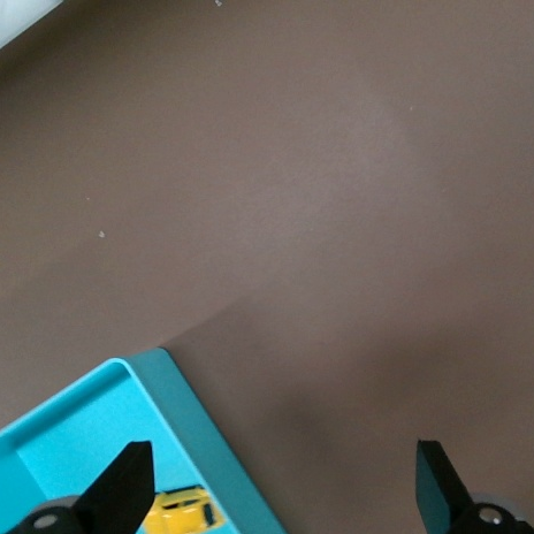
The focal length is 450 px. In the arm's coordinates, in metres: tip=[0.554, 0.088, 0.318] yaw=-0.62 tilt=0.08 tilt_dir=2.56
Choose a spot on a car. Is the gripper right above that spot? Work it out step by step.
Car: pixel (178, 513)
Where the gripper would land: (329, 309)
Error right in the picture ~ -0.168 m
Error up in the picture ~ -0.218 m
Picture right, in the arm's axes = (cos(yaw), sin(yaw)) = (cos(-0.62), sin(-0.62)) = (0.814, -0.581)
Picture up, in the arm's axes = (-sin(yaw), cos(yaw)) = (0.581, 0.814)
Move = error right * picture right + error up * picture up = -0.168 * (0.814, -0.581) + (-0.218) * (0.581, 0.814) = (-0.263, -0.080) m
Target = tip + move = (0.554, 0.088) + (-0.263, -0.080) = (0.291, 0.008) m
Length of the move = sqrt((-0.263)**2 + (-0.080)**2) = 0.275 m
Lined up (within 0.02 m)? 0.275 >= 0.02, so no
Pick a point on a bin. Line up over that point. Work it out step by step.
Bin: pixel (220, 462)
Where the gripper would land: (329, 309)
Error right in the picture ~ -0.114 m
Error up in the picture ~ -0.152 m
Picture right, in the arm's axes = (cos(yaw), sin(yaw)) = (cos(-0.62), sin(-0.62)) = (0.814, -0.581)
Picture up, in the arm's axes = (-sin(yaw), cos(yaw)) = (0.581, 0.814)
Move = error right * picture right + error up * picture up = -0.114 * (0.814, -0.581) + (-0.152) * (0.581, 0.814) = (-0.181, -0.057) m
Target = tip + move = (0.554, 0.088) + (-0.181, -0.057) = (0.373, 0.031) m
Length of the move = sqrt((-0.181)**2 + (-0.057)**2) = 0.190 m
Already lined up (within 0.02 m)? 0.190 >= 0.02, so no
